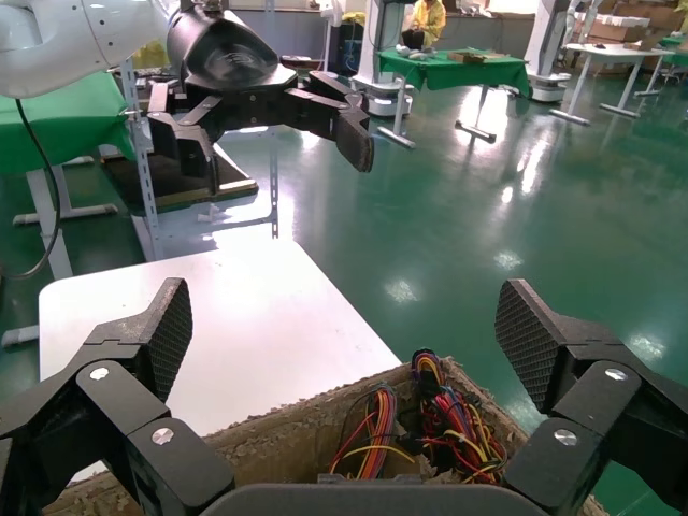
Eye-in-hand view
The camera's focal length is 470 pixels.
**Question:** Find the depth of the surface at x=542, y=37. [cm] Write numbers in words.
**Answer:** Five hundred fifty-five centimetres

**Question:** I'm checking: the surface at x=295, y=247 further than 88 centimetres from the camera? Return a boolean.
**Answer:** True

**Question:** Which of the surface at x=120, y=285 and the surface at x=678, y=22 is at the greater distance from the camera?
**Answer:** The surface at x=678, y=22

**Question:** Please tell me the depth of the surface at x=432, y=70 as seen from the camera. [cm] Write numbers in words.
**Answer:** Three hundred sixty centimetres

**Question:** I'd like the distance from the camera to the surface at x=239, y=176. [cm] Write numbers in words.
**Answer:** Two hundred four centimetres

